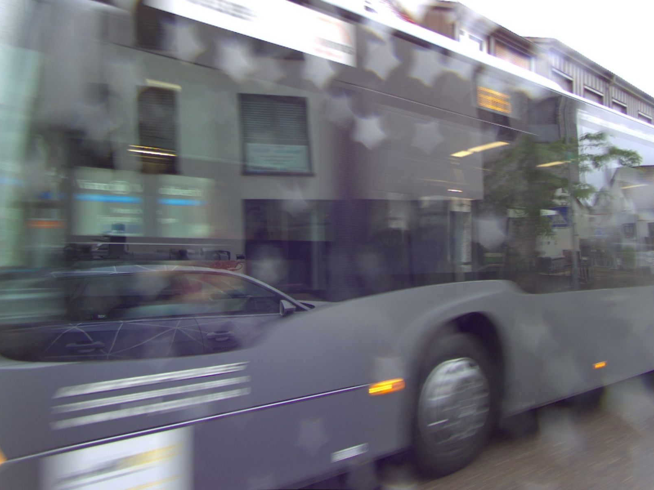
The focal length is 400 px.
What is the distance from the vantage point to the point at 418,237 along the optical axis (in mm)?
3057

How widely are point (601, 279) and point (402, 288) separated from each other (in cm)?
242

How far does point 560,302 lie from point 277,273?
2.43 metres

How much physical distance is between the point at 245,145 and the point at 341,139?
53 centimetres

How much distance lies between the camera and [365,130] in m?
2.21

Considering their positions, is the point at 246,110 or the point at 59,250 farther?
the point at 246,110

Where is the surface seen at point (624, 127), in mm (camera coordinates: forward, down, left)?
(4107, -1112, -2927)

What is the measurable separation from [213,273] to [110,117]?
0.93 metres

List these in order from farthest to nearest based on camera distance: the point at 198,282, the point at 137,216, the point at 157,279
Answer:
the point at 157,279, the point at 198,282, the point at 137,216

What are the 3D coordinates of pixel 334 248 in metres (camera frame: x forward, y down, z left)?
(2.11, 0.02, -0.04)

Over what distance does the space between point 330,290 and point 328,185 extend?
53cm

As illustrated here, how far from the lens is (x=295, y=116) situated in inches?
82.7

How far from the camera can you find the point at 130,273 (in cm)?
178

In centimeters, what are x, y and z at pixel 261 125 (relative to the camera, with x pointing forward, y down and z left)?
(200, -57, 33)

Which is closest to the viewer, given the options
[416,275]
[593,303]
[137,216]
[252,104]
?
[137,216]

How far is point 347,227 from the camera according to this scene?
86.5 inches

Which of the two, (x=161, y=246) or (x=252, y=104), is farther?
(x=252, y=104)

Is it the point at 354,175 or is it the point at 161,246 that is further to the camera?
the point at 354,175

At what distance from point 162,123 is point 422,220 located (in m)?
1.89

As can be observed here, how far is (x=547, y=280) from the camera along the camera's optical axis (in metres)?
3.54

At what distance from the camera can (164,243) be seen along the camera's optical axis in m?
1.64

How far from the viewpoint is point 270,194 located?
230cm

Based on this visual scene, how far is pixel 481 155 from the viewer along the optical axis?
5.51 meters
